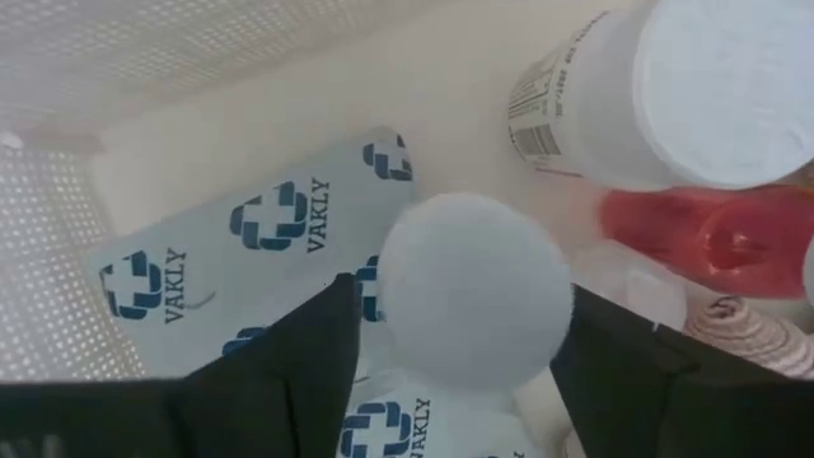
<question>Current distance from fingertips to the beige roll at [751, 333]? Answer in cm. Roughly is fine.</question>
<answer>approximately 13cm</answer>
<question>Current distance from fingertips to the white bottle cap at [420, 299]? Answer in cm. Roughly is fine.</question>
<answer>approximately 4cm</answer>
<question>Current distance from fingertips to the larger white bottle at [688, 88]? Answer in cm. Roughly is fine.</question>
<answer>approximately 7cm</answer>
